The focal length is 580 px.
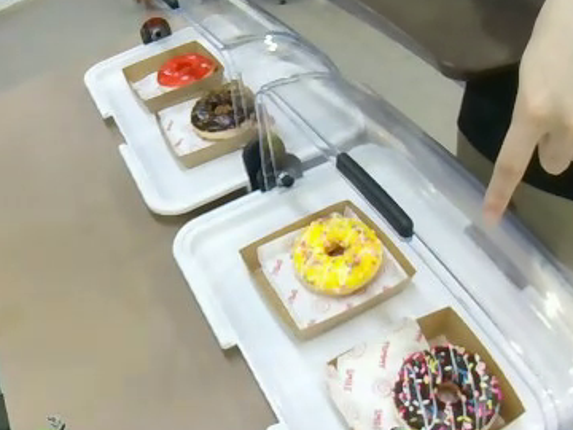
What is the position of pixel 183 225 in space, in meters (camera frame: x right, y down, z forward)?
(-0.126, 0.012, 0.705)

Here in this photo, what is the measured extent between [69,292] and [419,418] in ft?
1.411

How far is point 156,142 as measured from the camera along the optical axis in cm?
81.6

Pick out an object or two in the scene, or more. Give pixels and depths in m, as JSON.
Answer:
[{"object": "donut", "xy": [339, 252], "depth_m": 0.623}]

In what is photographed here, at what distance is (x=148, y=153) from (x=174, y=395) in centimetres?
37.9

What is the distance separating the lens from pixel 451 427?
0.446m

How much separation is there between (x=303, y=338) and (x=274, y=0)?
9.512ft

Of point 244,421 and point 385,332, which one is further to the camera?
point 385,332

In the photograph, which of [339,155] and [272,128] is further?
[272,128]

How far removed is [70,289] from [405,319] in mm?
391

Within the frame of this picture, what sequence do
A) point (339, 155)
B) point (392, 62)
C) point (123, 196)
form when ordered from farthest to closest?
point (392, 62) > point (123, 196) > point (339, 155)

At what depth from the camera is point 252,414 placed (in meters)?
0.520

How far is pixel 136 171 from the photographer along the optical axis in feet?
2.469

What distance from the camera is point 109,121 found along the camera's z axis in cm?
89.2

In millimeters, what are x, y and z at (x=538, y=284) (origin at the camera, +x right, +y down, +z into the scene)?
(175, 43, 372)

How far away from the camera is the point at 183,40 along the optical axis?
1012 mm

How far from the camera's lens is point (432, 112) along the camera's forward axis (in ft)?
7.420

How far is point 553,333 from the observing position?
346 mm
